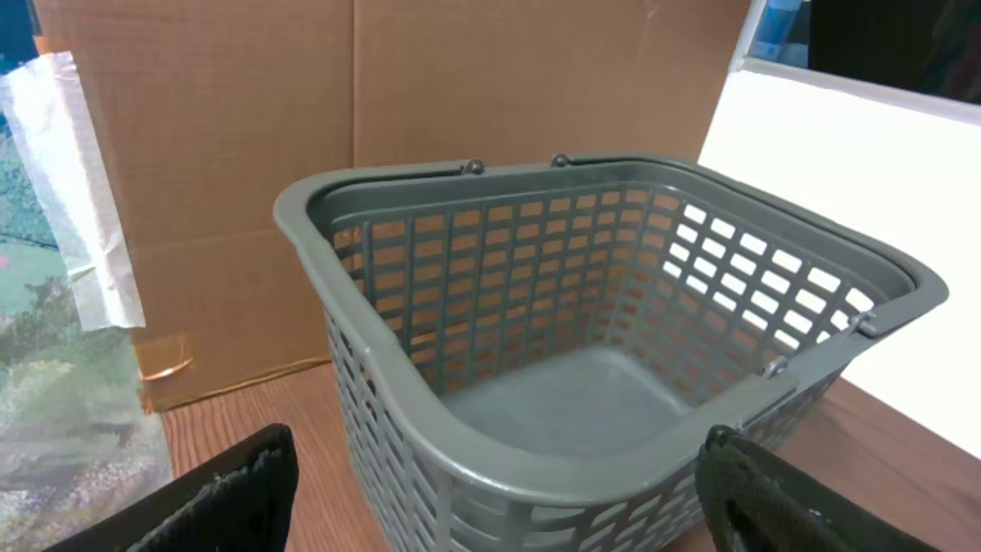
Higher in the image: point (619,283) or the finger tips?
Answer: Point (619,283)
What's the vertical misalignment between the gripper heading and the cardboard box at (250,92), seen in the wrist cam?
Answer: 30 millimetres up
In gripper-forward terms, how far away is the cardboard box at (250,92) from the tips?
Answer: Approximately 354 millimetres
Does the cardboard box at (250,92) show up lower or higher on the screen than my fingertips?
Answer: Higher
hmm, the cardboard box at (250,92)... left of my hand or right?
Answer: Left
